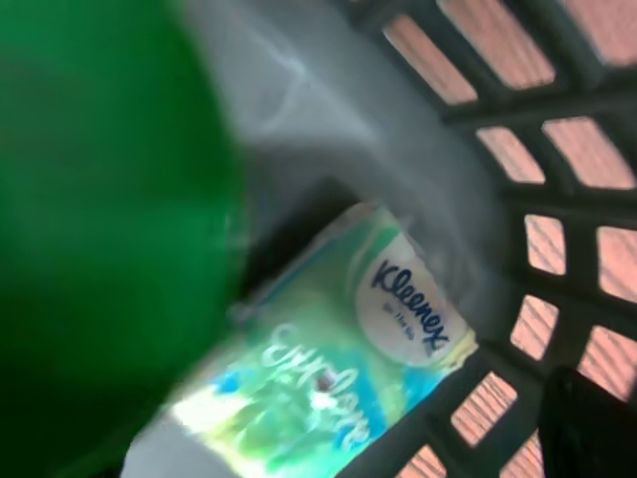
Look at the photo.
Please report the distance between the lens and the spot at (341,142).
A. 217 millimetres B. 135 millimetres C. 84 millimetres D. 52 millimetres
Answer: B
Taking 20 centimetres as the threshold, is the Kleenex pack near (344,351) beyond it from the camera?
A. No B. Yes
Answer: A
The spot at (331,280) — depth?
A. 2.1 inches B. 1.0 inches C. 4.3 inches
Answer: C
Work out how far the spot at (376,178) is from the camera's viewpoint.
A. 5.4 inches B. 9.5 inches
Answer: A
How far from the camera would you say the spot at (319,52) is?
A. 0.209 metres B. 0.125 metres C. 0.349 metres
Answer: B
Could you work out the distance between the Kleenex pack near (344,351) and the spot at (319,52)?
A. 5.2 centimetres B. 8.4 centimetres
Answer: B
